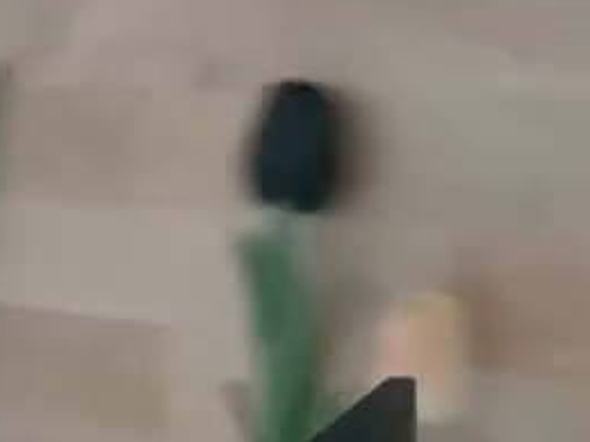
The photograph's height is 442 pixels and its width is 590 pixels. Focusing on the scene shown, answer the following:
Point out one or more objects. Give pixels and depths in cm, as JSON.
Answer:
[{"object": "black tulip", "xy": [297, 144], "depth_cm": 25.0}, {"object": "peach tulip", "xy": [427, 347], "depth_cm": 25.6}]

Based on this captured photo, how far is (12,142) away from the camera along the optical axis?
34.4cm

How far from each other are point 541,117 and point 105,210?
0.594 feet

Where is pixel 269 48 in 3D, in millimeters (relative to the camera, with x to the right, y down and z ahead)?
(-8, -63, 286)

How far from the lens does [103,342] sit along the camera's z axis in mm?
329

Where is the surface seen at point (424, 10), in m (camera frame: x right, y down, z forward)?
(0.046, -0.073, 0.259)

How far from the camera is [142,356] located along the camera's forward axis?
1.050 feet

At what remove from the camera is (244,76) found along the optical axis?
292 mm

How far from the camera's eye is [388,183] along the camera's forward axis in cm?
26.7

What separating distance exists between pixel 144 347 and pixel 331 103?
0.436ft

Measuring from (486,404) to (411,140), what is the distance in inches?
3.89

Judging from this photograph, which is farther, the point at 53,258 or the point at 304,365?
the point at 53,258

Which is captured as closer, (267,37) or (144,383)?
(267,37)

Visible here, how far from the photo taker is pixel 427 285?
0.861 ft

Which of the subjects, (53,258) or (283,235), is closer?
(283,235)

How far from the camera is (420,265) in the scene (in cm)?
26.3

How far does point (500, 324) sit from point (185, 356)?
131mm

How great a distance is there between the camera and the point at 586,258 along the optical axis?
23.6 cm
